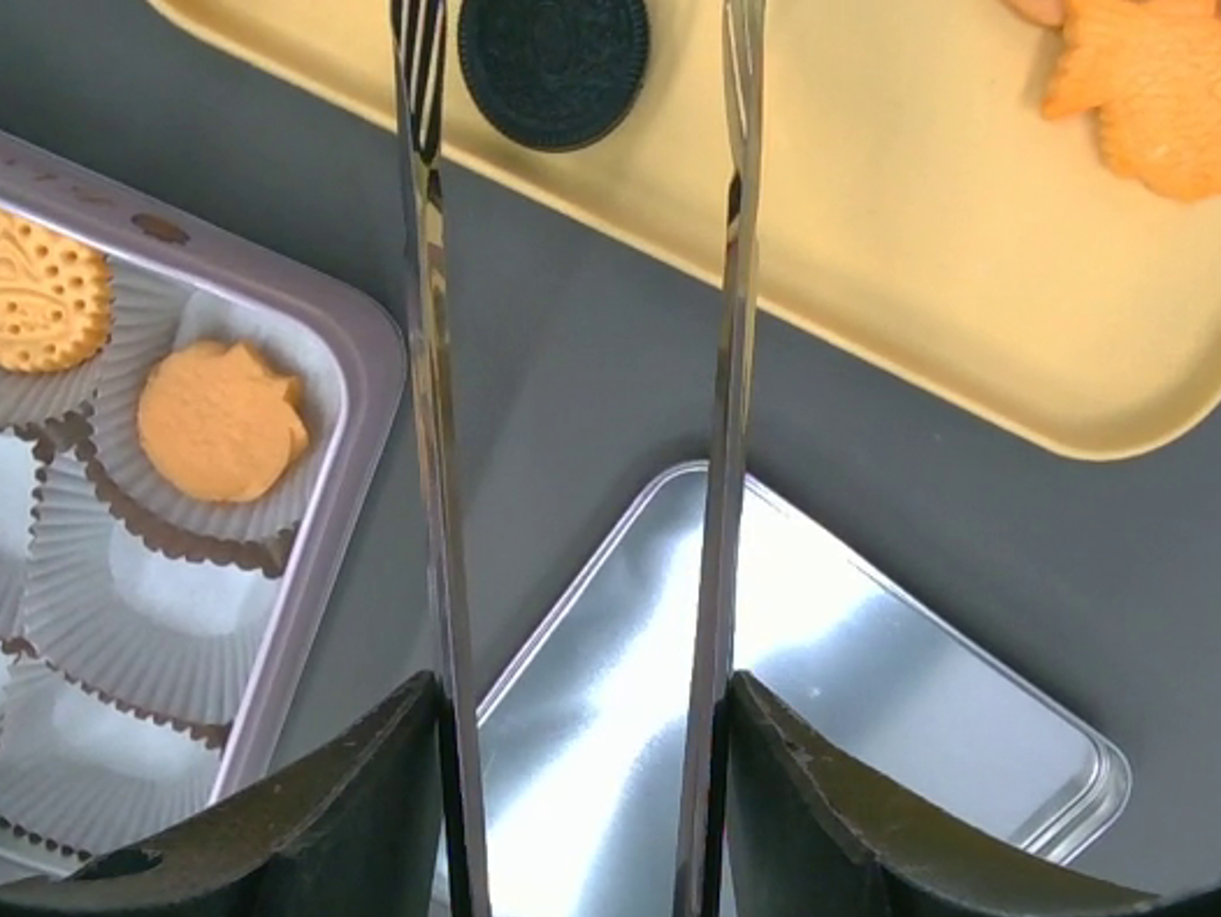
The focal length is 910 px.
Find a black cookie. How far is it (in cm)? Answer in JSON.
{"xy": [551, 68], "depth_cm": 21.3}
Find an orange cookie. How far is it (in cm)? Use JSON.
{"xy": [1180, 87], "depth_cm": 20.9}
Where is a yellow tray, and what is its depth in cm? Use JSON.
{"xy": [948, 233], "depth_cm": 23.6}
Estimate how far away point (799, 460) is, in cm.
26.1
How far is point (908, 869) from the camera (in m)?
0.073
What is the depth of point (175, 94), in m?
0.228
